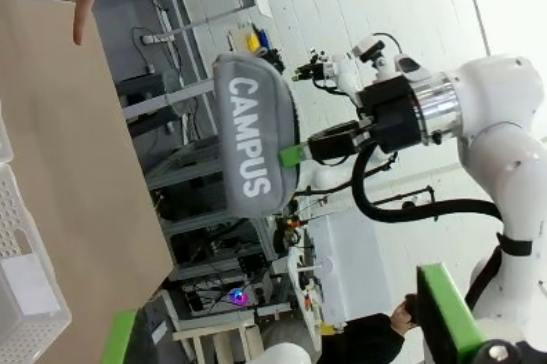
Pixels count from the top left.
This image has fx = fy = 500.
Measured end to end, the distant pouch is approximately 20.6 cm.
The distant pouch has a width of 10.2 cm.
